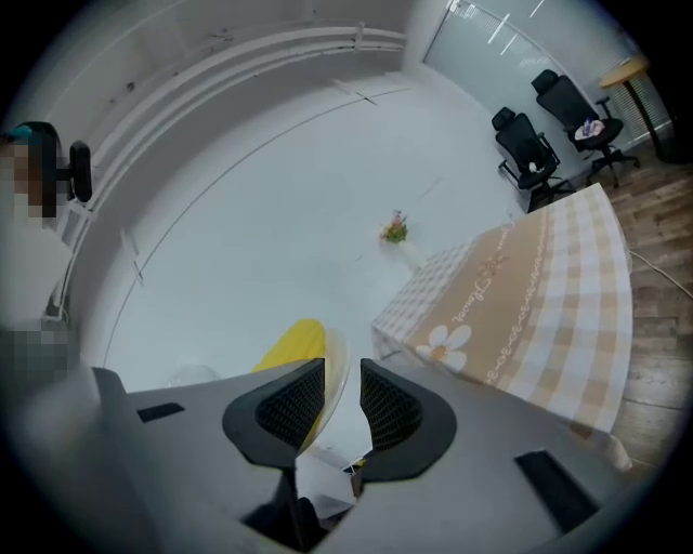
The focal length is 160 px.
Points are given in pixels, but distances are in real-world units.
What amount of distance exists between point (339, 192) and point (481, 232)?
1165mm

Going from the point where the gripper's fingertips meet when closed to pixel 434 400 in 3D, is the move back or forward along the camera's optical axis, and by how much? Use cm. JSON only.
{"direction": "back", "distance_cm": 5.4}

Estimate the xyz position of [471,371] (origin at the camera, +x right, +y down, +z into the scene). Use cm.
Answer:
(23.9, 18.0, 23.9)

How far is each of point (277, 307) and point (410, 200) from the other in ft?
3.58

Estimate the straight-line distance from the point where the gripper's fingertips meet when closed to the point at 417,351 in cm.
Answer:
42.4

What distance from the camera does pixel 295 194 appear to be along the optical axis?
94.1 cm

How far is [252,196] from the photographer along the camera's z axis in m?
0.91

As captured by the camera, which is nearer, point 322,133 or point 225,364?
point 225,364

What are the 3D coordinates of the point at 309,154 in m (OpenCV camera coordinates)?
(-0.253, -0.865, 0.988)

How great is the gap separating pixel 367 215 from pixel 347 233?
0.18 m

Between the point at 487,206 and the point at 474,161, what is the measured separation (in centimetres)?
53.2

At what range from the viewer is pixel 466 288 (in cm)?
45.2

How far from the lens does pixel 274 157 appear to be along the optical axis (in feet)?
3.14

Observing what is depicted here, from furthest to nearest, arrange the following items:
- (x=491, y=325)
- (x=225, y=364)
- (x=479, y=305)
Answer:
(x=225, y=364) > (x=479, y=305) > (x=491, y=325)

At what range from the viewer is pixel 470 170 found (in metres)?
1.17

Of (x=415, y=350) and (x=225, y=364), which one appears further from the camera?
(x=225, y=364)

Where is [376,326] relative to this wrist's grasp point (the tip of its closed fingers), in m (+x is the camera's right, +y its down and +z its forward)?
(0.166, 0.200, 0.702)

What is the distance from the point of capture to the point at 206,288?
0.82 m

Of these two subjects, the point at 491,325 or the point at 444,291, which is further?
the point at 444,291

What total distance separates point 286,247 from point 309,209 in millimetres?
269

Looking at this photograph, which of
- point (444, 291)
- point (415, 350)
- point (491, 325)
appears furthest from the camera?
point (444, 291)

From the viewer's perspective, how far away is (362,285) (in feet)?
3.03

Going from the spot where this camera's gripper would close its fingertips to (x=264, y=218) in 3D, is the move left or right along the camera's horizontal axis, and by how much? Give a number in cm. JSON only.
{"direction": "left", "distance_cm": 47.7}

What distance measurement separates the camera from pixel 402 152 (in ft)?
3.56

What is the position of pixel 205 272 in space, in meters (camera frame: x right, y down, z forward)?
(-0.854, -0.027, 0.826)

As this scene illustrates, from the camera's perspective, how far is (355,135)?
1055 millimetres

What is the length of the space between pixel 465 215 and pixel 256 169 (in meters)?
1.59
